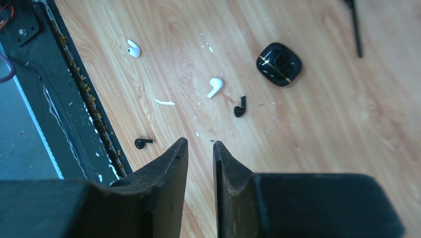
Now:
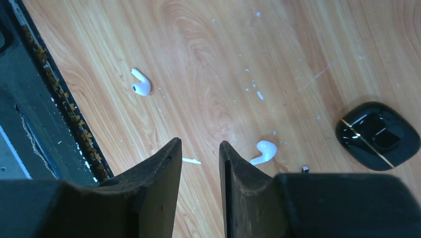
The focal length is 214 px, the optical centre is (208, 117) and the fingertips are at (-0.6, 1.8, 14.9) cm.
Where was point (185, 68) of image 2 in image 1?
[163, 37]
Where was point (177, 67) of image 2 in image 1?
[158, 37]
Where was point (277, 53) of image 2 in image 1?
[219, 21]
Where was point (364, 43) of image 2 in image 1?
[267, 10]
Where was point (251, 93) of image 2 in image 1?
[205, 48]
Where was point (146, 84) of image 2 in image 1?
[137, 49]
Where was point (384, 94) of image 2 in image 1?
[282, 39]
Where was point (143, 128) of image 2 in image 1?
[134, 82]
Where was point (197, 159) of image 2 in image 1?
[172, 101]
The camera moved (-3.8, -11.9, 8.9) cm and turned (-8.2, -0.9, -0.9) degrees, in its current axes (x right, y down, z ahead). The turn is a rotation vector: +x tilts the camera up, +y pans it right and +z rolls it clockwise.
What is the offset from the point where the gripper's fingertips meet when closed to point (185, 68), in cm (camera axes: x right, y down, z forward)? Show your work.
Match in image 1: (163, 37)
Lens distortion: small
Corrected for the turn = (163, 37) rotated by (8.2, 0.9, 0.9) degrees = (165, -1)
Parallax in y = -1 - 68 = -69 px
Pixels from centre = -1 - 117 = -118 px
Depth = (focal length * move down - pixels from centre * move ahead) / parallax = (214 * (-11.9) - (-118) * 8.9) / (-69) = (-2546.6 - (-1050.2)) / (-69) = -1496.4 / (-69) = 21.7 cm
Right of the camera = (x - centre x) * depth / focal length = (185 - 208) * 21.7 / 214 = -2.3 cm
Down from the camera = (y - centre y) * depth / focal length = (68 - 117) * 21.7 / 214 = -5.0 cm
Offset = (right, down, depth) - fingertips = (-2.3, -5.0, 21.7) - (-0.6, 1.8, 14.9) = (-1.7, -6.8, 6.8) cm
Is that point where the fingertips would close? no
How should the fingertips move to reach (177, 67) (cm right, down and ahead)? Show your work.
Match in image 1: (158, 37)
Lens distortion: small
Corrected for the turn = (158, 37) rotated by (8.2, 0.9, 0.9) degrees = (160, -1)
Parallax in y = -1 - 67 = -68 px
Pixels from centre = -1 - 117 = -118 px
Depth = (focal length * move down - pixels from centre * move ahead) / parallax = (214 * (-11.9) - (-118) * 8.9) / (-68) = (-2546.6 - (-1050.2)) / (-68) = -1496.4 / (-68) = 22.0 cm
Right of the camera = (x - centre x) * depth / focal length = (177 - 208) * 22.0 / 214 = -3.2 cm
Down from the camera = (y - centre y) * depth / focal length = (67 - 117) * 22.0 / 214 = -5.1 cm
Offset = (right, down, depth) - fingertips = (-3.2, -5.1, 22.0) - (-0.6, 1.8, 14.9) = (-2.6, -6.9, 7.1) cm
Is that point where the fingertips would close? no
